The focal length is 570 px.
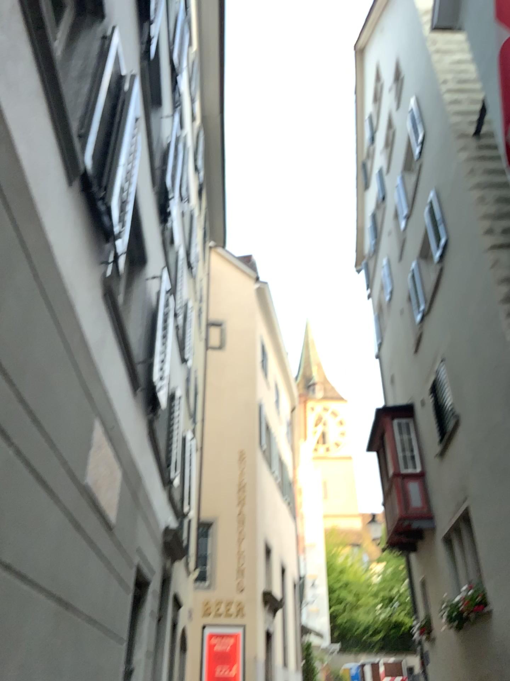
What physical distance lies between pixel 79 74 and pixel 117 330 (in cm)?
171

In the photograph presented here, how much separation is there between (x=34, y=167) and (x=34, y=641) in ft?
6.61

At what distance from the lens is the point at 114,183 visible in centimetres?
369

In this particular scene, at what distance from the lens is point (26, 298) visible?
230 cm

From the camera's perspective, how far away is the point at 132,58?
4.57 meters

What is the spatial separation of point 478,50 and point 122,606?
14.9 ft

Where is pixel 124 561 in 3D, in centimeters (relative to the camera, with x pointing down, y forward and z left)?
(172, 445, 102)

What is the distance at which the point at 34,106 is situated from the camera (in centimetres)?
238

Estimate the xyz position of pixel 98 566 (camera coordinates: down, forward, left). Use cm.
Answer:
(147, 370, 102)

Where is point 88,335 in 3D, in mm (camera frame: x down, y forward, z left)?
(-21, 3385, 993)

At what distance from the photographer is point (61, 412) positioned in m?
2.84

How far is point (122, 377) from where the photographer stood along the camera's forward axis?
4398 millimetres

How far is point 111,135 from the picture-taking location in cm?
359

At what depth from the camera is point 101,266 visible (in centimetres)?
367

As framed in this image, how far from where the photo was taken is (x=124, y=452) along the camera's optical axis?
4.40 meters
